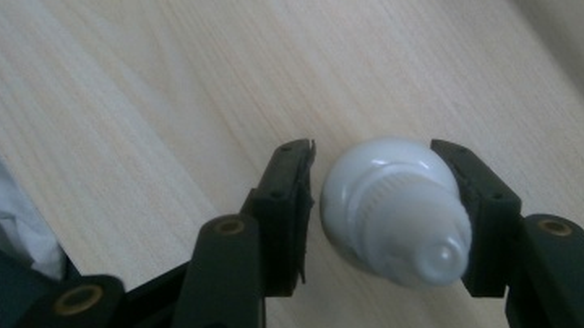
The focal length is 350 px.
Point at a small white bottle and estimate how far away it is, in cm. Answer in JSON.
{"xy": [393, 211], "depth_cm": 6.8}
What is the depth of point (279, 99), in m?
0.124
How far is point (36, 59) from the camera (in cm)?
12.4
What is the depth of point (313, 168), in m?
0.123
